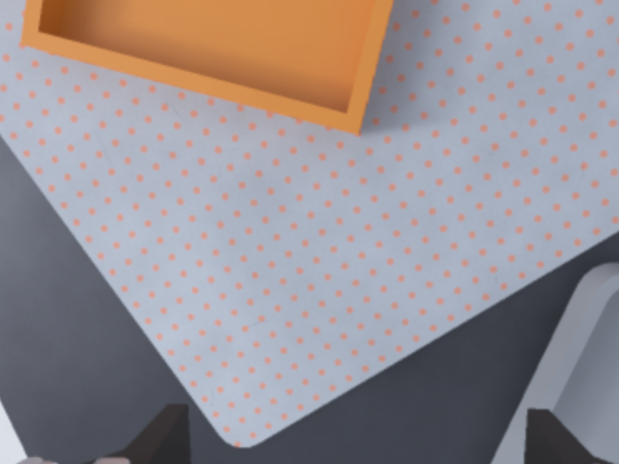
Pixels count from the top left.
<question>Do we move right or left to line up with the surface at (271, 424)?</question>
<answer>Should be left.</answer>
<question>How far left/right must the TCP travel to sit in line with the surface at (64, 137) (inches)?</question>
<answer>From here, 4 inches to the left.</answer>
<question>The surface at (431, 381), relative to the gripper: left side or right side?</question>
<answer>I'm going with right.</answer>
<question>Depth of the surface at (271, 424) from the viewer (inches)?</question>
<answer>8 inches, roughly.</answer>
